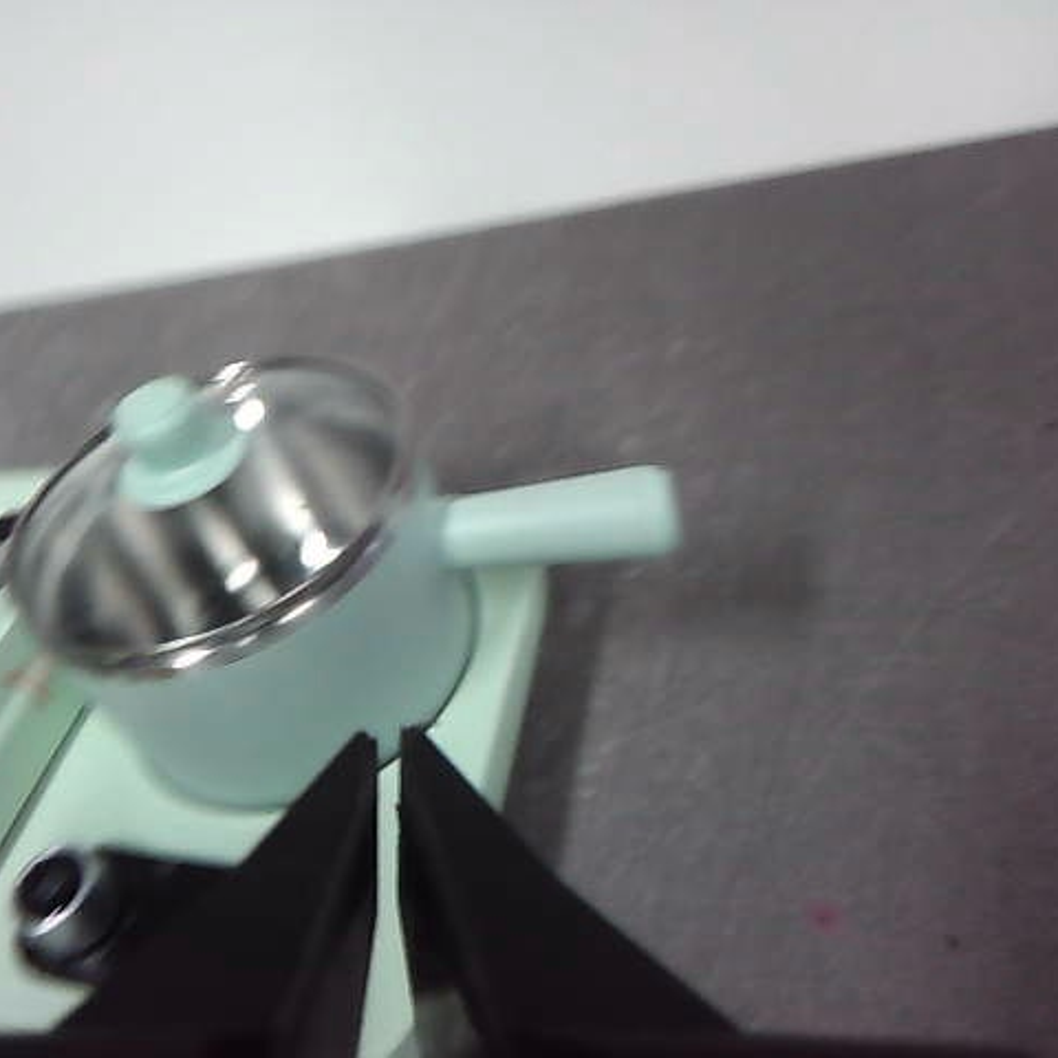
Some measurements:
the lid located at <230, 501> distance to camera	0.343 meters.
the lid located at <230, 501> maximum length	0.150 meters.
